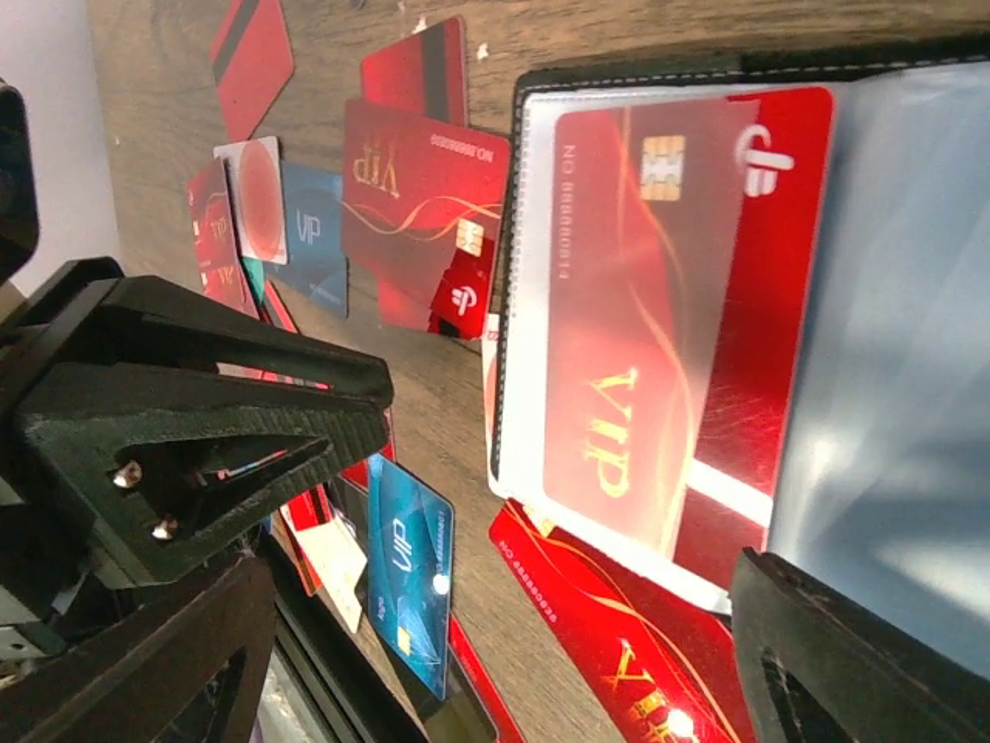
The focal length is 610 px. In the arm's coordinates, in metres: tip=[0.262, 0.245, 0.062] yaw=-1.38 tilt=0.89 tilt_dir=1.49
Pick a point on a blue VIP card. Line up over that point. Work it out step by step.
Blue VIP card: at (314, 271)
Where the gripper would land: (654, 515)
Gap right in the image ≈ -0.175 m
Gap up in the image ≈ 0.039 m
Image right, in the arm's axes = (cos(yaw), sin(yaw)) = (cos(-1.38), sin(-1.38)) = (0.190, -0.982)
Image up, in the arm's axes = (-sin(yaw), cos(yaw)) = (0.982, 0.190)
Move = gap right * image right + gap up * image up = -0.175 * (0.190, -0.982) + 0.039 * (0.982, 0.190) = (0.005, 0.179) m
Target = tip + move = (0.262, 0.245) + (0.005, 0.179) = (0.267, 0.424) m
Distance to move = sqrt(0.005^2 + 0.179^2) = 0.179 m
Lined up before the move (within 0.02 m)? 0.179 >= 0.02, so no
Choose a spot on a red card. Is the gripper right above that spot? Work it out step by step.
Red card: at (249, 53)
Where the gripper would land: (654, 515)
Gap right in the image ≈ -0.222 m
Gap up in the image ≈ 0.131 m
Image right, in the arm's axes = (cos(yaw), sin(yaw)) = (cos(-1.38), sin(-1.38)) = (0.190, -0.982)
Image up, in the arm's axes = (-sin(yaw), cos(yaw)) = (0.982, 0.190)
Move = gap right * image right + gap up * image up = -0.222 * (0.190, -0.982) + 0.131 * (0.982, 0.190) = (0.086, 0.243) m
Target = tip + move = (0.262, 0.245) + (0.086, 0.243) = (0.348, 0.488) m
Distance to move = sqrt(0.086^2 + 0.243^2) = 0.258 m
Lined up (within 0.02 m)? 0.258 >= 0.02, so no
